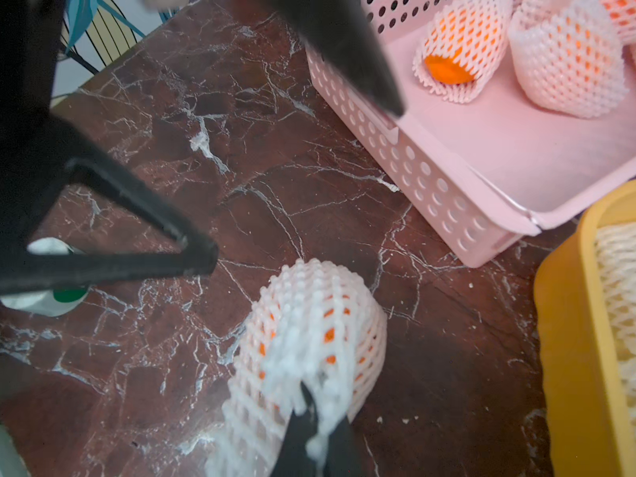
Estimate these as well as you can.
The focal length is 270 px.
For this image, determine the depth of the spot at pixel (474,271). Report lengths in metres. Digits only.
0.193
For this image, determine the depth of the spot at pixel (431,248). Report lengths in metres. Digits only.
0.204
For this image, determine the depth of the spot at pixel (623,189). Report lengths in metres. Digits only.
0.134
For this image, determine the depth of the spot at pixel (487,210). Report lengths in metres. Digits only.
0.121
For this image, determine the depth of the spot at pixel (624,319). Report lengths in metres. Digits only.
0.131
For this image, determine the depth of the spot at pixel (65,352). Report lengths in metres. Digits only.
0.205
